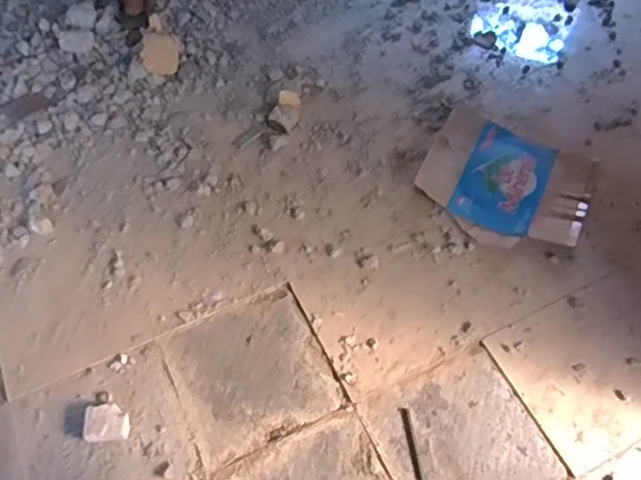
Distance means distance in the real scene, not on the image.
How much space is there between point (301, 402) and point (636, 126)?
1.397 metres

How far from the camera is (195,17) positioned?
7.011 ft

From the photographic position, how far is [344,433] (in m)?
1.413

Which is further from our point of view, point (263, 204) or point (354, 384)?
point (263, 204)

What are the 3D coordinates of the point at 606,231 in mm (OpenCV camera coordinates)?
(846, -26, 1696)

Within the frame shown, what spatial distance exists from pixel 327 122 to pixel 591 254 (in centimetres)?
90.6

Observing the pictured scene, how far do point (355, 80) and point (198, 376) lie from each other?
1143 millimetres

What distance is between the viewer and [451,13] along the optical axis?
2.194 metres

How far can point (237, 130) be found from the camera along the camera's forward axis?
1889 millimetres

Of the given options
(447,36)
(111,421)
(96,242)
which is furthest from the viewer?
(447,36)

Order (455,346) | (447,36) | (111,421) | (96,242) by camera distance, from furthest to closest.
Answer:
1. (447,36)
2. (96,242)
3. (455,346)
4. (111,421)

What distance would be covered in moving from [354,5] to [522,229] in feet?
3.715

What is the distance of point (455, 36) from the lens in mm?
2123

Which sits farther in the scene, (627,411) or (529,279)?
(529,279)

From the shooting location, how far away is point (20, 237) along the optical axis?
164.8 cm

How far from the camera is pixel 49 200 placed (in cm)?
172.5

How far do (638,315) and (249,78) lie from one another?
4.668 ft

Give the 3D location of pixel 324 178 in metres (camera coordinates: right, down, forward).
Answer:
(0.013, -0.194, 1.794)

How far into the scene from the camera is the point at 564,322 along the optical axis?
1537mm

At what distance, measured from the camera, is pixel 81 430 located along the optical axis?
4.560 ft

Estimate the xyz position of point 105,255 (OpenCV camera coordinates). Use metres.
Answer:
(-0.616, 0.045, 1.639)

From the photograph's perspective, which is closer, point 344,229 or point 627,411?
point 627,411

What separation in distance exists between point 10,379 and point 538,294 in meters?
1.420
